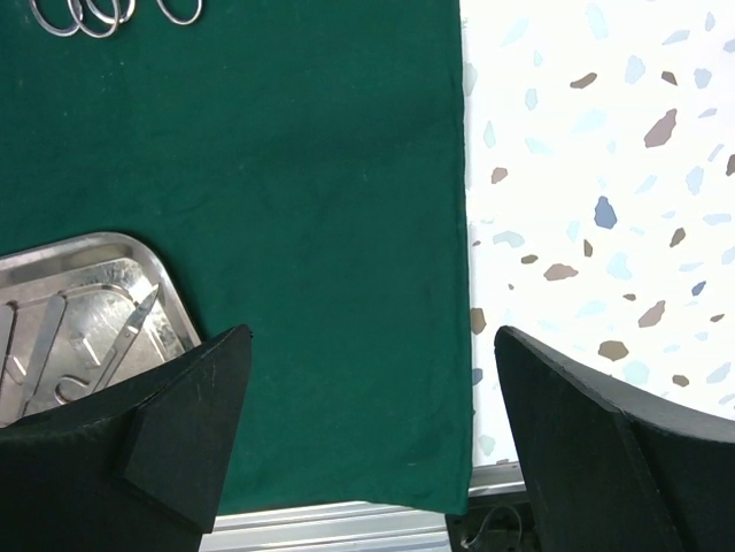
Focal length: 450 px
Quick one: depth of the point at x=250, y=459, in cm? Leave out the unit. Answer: 36.0
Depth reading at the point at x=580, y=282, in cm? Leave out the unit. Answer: 29.4
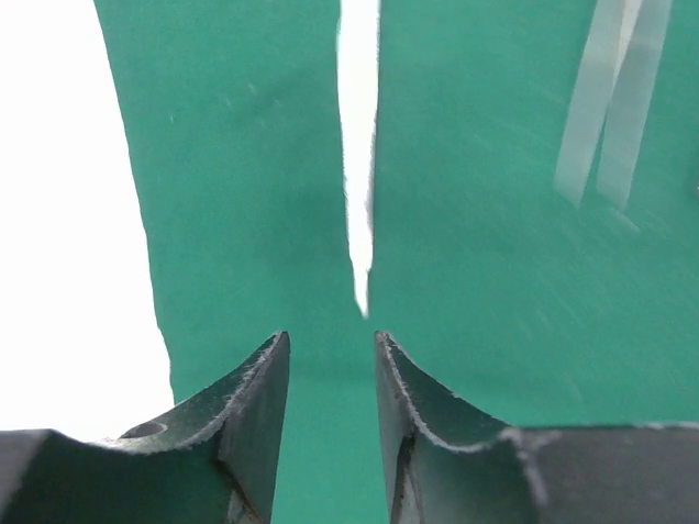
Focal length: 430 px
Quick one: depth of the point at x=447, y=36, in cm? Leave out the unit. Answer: 17.0
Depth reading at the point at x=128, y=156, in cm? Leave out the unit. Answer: 22.7
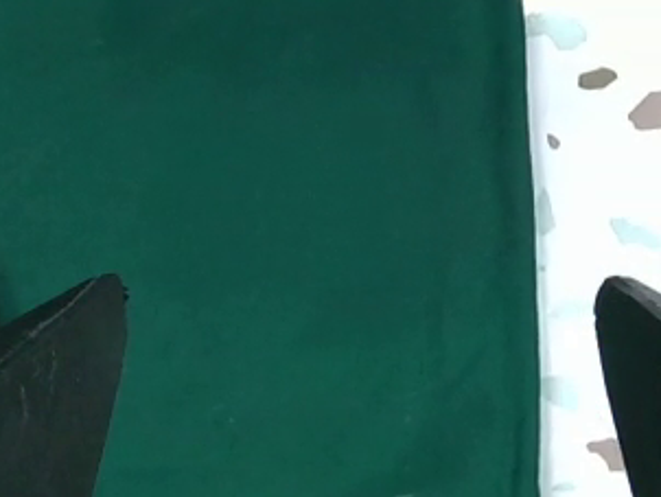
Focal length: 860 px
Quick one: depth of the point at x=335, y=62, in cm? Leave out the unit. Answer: 22.8
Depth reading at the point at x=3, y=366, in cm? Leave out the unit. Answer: 10.3
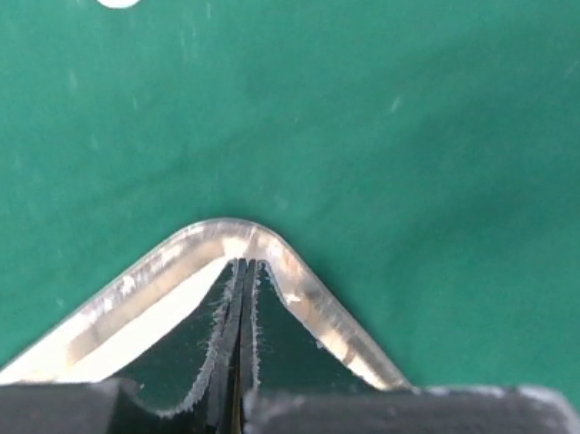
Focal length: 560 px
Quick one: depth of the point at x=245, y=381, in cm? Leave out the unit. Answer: 7.8
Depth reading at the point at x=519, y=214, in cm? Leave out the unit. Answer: 23.9
